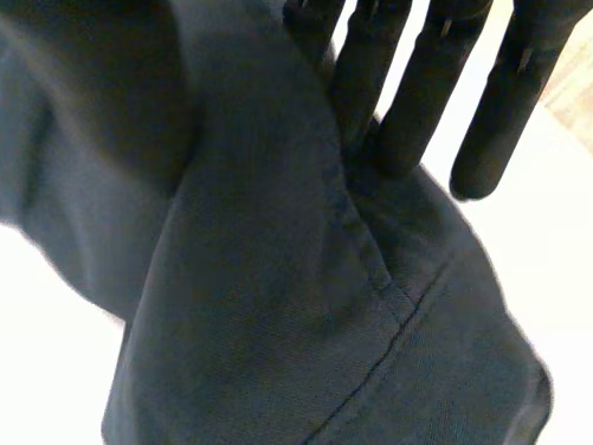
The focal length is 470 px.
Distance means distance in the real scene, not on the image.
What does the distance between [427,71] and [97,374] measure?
11.71 inches

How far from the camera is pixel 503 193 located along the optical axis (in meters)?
0.51

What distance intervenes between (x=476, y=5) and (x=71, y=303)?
1.062 ft

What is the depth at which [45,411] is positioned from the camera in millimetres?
307

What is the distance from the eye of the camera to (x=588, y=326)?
448 mm

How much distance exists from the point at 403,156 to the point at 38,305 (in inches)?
11.64

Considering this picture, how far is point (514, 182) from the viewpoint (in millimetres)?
529

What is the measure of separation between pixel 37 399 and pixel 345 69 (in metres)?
0.29

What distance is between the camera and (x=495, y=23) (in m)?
0.66

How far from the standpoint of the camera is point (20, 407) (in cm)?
30.4

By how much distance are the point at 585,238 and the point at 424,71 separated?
48.4 cm

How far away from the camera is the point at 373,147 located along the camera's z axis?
14.6 cm

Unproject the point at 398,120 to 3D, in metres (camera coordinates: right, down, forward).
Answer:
(0.031, -0.031, 0.138)

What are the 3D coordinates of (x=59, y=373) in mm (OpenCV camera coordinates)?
(-157, 100, 318)

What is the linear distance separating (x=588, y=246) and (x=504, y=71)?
1.571ft

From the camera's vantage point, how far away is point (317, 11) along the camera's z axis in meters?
0.13

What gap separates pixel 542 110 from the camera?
63.9cm

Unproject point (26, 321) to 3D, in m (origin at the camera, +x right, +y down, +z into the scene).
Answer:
(-0.184, 0.067, 0.327)
